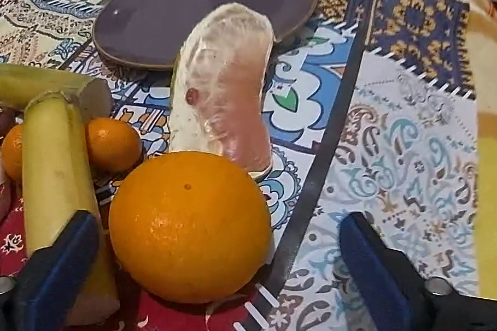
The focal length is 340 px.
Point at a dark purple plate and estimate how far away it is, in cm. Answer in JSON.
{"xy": [143, 27], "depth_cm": 28.1}
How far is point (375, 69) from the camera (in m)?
0.207
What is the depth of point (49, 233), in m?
0.115
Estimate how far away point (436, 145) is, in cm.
17.4
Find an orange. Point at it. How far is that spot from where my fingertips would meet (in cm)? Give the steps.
Where the fingertips would meet: pixel (219, 223), depth ≈ 12.9 cm
Orange: pixel (188, 219), depth ≈ 11.0 cm
Forward = object depth − fingertip depth = 11.0 − 12.9 = -1.9 cm
Right of the fingertips ≈ -1.0 cm
Down from the fingertips ≈ -0.6 cm
Distance = √(forward² + right² + down²) = √((-1.9)² + (-1.0)² + (-0.6)²) = 2.2 cm
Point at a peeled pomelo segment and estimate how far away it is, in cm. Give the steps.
Location: (222, 61)
Edges: (172, 88), (262, 90)
Size in the image = √((262 − 172)² + (90 − 88)²) = 90 px
Real size ≈ 5.0 cm
Depth = focal length × real size ÷ size in the image = 340 × 5.0 ÷ 90 = 18.9 cm
